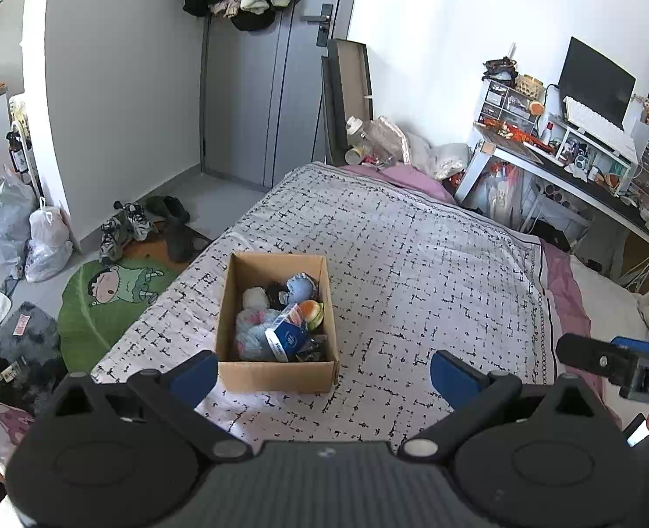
### Which one's further back, the grey door at column 259, row 92 or the burger-shaped toy at column 311, row 314?
the grey door

### In three-dimensional space, how far apart are the patterned bed cover at column 416, row 272 and the burger-shaped toy at column 311, row 314, in inches?
approximately 11.1 inches

### How far away from the viewer does the pale fluffy toy at column 252, row 333 sit, in inches?
approximately 16.6 inches

### whats closer to the camera the spot at column 438, row 365 or the patterned bed cover at column 416, row 272
the spot at column 438, row 365

### By how much does the camera's distance to the green cartoon rug at column 110, row 298 exceed its distance to the brown cardboard box at column 276, row 375, in inches?
approximately 25.4 inches

### depth of the blue packet at column 287, row 340
Use inches.
approximately 16.4 inches

### For this image, determine the depth of the spot at column 580, row 363. Use inches.
approximately 5.0 inches

